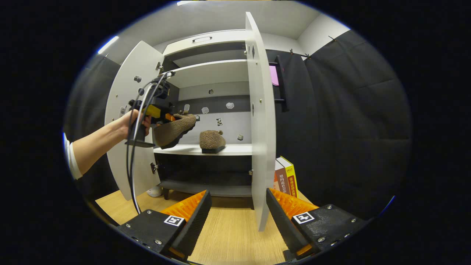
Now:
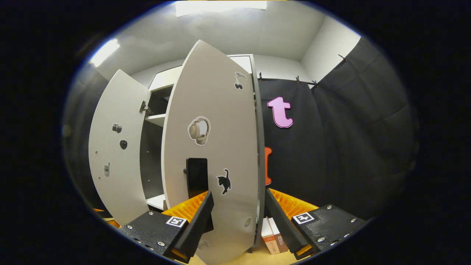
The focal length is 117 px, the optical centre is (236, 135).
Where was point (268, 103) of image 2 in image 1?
hidden
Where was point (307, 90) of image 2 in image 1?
[300, 60]
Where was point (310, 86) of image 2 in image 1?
[303, 58]
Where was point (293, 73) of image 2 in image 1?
[289, 47]
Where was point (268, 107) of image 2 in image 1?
hidden
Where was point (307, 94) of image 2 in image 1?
[300, 63]
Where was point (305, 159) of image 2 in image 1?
[299, 115]
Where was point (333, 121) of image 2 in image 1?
[323, 86]
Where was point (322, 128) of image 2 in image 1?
[313, 91]
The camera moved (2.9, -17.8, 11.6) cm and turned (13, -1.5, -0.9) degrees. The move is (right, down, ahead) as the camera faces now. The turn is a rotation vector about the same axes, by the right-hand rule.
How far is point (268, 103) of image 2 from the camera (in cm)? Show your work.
Match in image 1: hidden, so can't triangulate
Estimated depth ≈ 83.8 cm
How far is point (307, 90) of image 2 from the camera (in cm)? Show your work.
Match in image 1: (300, 60)
Lens distortion: too large to triangulate
Estimated depth ≈ 87.5 cm
